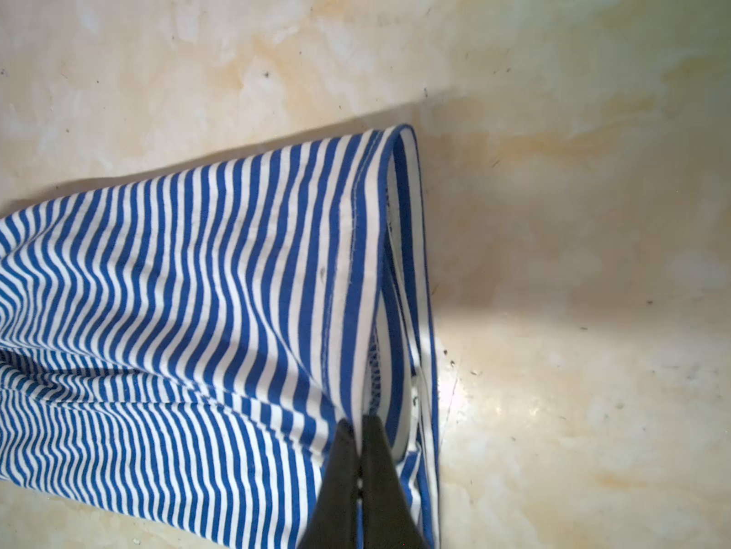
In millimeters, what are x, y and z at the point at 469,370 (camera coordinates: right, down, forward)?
(45, 39, 137)

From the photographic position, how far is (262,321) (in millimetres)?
145

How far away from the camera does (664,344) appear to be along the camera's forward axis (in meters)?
0.12

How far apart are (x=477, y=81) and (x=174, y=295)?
17.0 cm

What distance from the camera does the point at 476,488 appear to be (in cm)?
14.7

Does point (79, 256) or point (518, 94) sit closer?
point (518, 94)

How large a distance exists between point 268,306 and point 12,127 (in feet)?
0.68

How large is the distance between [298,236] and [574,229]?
0.355 feet

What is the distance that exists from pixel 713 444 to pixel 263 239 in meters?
0.19

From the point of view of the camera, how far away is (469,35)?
112 millimetres

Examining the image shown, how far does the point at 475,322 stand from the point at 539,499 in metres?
0.08

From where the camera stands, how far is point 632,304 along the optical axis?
0.380 feet

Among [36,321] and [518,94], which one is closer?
[518,94]

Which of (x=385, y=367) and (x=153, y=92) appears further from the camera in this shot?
(x=153, y=92)

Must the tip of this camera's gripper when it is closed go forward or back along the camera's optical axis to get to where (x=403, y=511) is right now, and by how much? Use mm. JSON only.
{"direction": "back", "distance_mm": 33}

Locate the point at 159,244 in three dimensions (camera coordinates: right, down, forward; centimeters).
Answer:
(-11.1, -1.5, 16.2)

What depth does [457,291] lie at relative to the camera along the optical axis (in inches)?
5.18

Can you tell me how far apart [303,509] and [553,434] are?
5.27 inches

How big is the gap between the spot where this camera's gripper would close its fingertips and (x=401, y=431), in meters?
0.04

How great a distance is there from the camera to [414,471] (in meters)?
0.14

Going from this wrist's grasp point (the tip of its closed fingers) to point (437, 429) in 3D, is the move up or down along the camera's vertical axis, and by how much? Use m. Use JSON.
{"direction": "down", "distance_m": 0.019}

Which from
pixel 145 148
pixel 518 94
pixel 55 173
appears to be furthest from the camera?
pixel 55 173

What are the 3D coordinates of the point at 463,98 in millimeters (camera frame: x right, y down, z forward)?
(37, -63, 116)

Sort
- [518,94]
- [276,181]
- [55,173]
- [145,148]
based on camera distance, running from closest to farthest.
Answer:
1. [518,94]
2. [276,181]
3. [145,148]
4. [55,173]

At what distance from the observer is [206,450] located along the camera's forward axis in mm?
184

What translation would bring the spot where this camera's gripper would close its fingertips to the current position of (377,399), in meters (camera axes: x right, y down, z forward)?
(0.008, -0.004, 0.024)

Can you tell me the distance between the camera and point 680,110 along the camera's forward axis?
101mm
